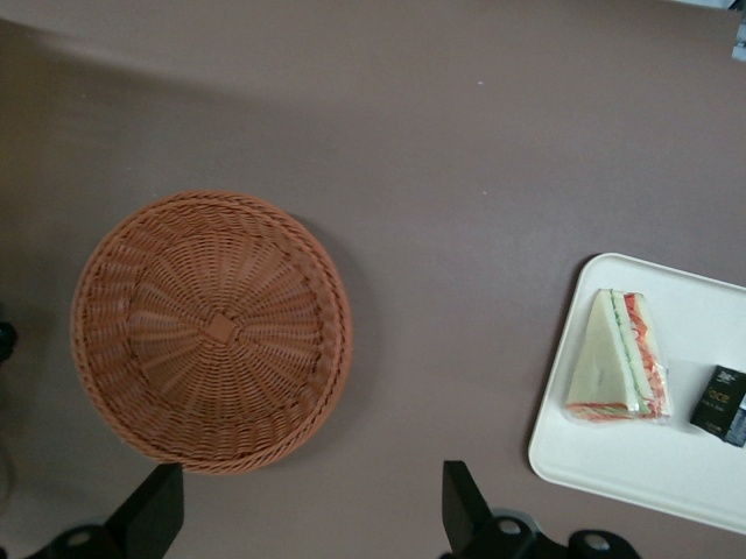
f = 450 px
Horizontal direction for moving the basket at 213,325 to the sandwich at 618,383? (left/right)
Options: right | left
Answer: right
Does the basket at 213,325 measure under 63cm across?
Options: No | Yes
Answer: Yes
